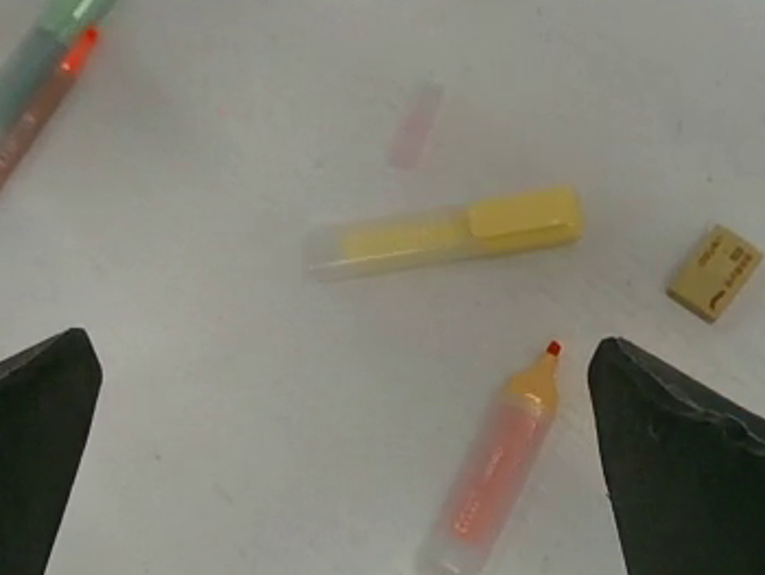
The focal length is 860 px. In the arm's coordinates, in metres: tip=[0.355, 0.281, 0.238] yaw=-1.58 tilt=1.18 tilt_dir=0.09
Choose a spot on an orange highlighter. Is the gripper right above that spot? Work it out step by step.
Orange highlighter: at (497, 458)
Spot straight below the gripper: (477, 442)
Gap right in the picture ~ 0.008 m
Gap up in the picture ~ -0.007 m
Picture right, in the arm's axes = (cos(yaw), sin(yaw)) = (cos(-1.58), sin(-1.58)) = (-0.009, -1.000)
Picture up, in the arm's axes = (-sin(yaw), cos(yaw)) = (1.000, -0.009)
Move = gap right * picture right + gap up * picture up = 0.008 * (-0.009, -1.000) + (-0.007) * (1.000, -0.009) = (-0.007, -0.008) m
New position = tip + move = (0.355, 0.281) + (-0.007, -0.008) = (0.348, 0.273) m
Length of the move = sqrt((-0.007)**2 + (-0.008)**2) = 0.011 m
Lined up (within 0.02 m)? 0.011 < 0.02, so yes
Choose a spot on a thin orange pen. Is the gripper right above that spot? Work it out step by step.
Thin orange pen: at (29, 123)
Spot straight below the gripper: (477, 442)
Gap right in the picture ~ -0.219 m
Gap up in the picture ~ 0.155 m
Picture right, in the arm's axes = (cos(yaw), sin(yaw)) = (cos(-1.58), sin(-1.58)) = (-0.009, -1.000)
Picture up, in the arm's axes = (-sin(yaw), cos(yaw)) = (1.000, -0.009)
Move = gap right * picture right + gap up * picture up = -0.219 * (-0.009, -1.000) + 0.155 * (1.000, -0.009) = (0.157, 0.218) m
New position = tip + move = (0.355, 0.281) + (0.157, 0.218) = (0.512, 0.499) m
Length of the move = sqrt(0.157**2 + 0.218**2) = 0.269 m
Lined up (within 0.02 m)? 0.269 >= 0.02, so no
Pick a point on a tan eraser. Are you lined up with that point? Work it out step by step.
Tan eraser: at (715, 274)
Spot straight below the gripper: (477, 442)
Gap right in the picture ~ 0.095 m
Gap up in the picture ~ 0.063 m
Picture right, in the arm's axes = (cos(yaw), sin(yaw)) = (cos(-1.58), sin(-1.58)) = (-0.009, -1.000)
Picture up, in the arm's axes = (-sin(yaw), cos(yaw)) = (1.000, -0.009)
Move = gap right * picture right + gap up * picture up = 0.095 * (-0.009, -1.000) + 0.063 * (1.000, -0.009) = (0.062, -0.096) m
New position = tip + move = (0.355, 0.281) + (0.062, -0.096) = (0.417, 0.185) m
Length of the move = sqrt(0.062**2 + (-0.096)**2) = 0.114 m
Lined up (within 0.02 m)? 0.114 >= 0.02, so no
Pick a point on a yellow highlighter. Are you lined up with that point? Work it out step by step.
Yellow highlighter: at (442, 235)
Spot straight below the gripper: (477, 442)
Gap right in the picture ~ -0.013 m
Gap up in the picture ~ 0.084 m
Picture right, in the arm's axes = (cos(yaw), sin(yaw)) = (cos(-1.58), sin(-1.58)) = (-0.009, -1.000)
Picture up, in the arm's axes = (-sin(yaw), cos(yaw)) = (1.000, -0.009)
Move = gap right * picture right + gap up * picture up = -0.013 * (-0.009, -1.000) + 0.084 * (1.000, -0.009) = (0.084, 0.012) m
New position = tip + move = (0.355, 0.281) + (0.084, 0.012) = (0.439, 0.293) m
Length of the move = sqrt(0.084**2 + 0.012**2) = 0.085 m
Lined up (within 0.02 m)? 0.085 >= 0.02, so no
